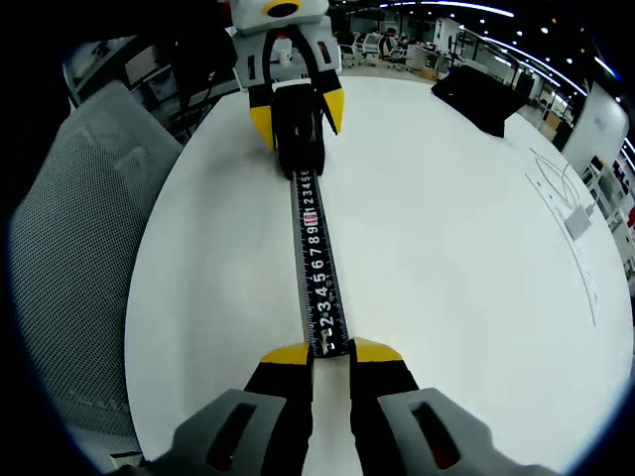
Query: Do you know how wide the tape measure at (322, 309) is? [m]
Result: 0.026 m
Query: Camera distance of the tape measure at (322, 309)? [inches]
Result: 5.0 in
